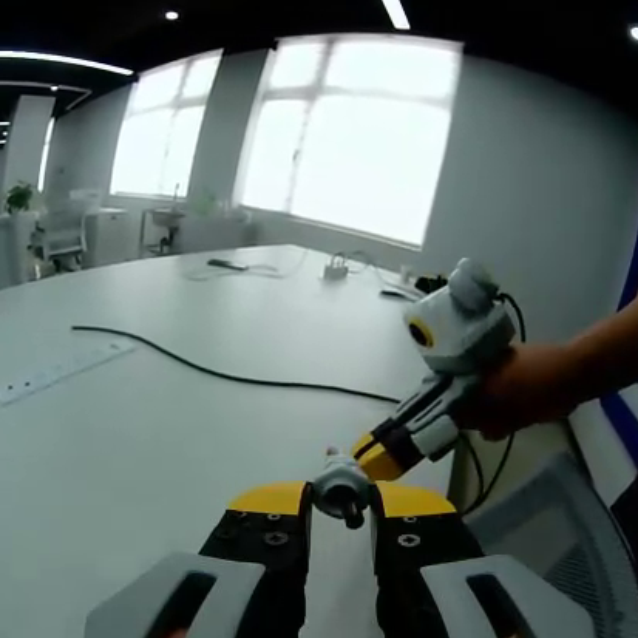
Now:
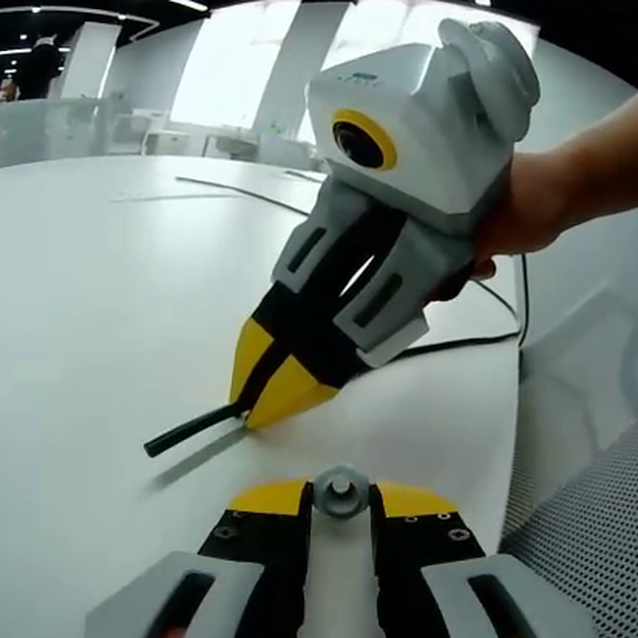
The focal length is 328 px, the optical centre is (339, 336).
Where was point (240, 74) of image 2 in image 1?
[170, 140]
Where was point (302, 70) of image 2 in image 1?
[227, 126]
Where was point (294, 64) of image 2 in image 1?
[220, 121]
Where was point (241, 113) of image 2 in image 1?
[175, 181]
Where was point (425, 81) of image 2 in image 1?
moved
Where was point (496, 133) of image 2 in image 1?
moved
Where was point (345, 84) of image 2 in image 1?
moved
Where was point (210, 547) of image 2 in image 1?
on the gripper
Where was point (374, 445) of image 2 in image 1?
out of view
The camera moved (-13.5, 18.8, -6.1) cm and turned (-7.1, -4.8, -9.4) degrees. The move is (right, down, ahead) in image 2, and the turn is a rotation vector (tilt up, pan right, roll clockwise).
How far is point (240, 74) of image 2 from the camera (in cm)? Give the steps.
Same point in image 1: (170, 140)
Lens distortion: too large to triangulate
Depth: about 288.4 cm
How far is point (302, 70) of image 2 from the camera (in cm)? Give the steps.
Same point in image 1: (227, 126)
Lens distortion: too large to triangulate
Depth: about 252.3 cm
